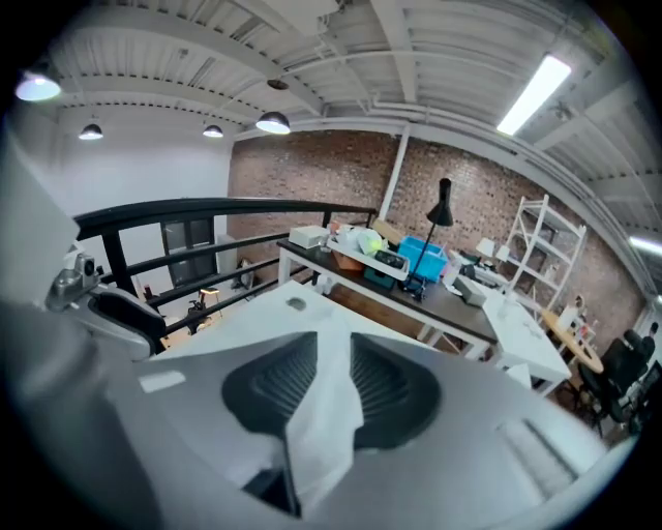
Operator: How much distance separates the camera from point (357, 151), in m? Answer in a sentence.
Robot: The picture puts point (357, 151) at a depth of 2.58 metres.
Operator: From the camera's point of view, is point (396, 151) or point (355, 288) farther away? Answer in a sentence.
Robot: Looking at point (355, 288) and point (396, 151), the one further back is point (396, 151).
Operator: Tell me the distance from the viewpoint to point (324, 127). Answer in m. Answer in a sentence.
Robot: Measured from the camera, point (324, 127) is 2.72 metres away.
Operator: Find the depth of point (251, 276). Answer in m. Answer in a sentence.
Robot: The range from the camera to point (251, 276) is 4.97 metres.
Operator: What distance is point (204, 227) from the camera at, in m? Answer in a sentence.
Robot: From the viewpoint of this photo, point (204, 227) is 4.91 metres away.
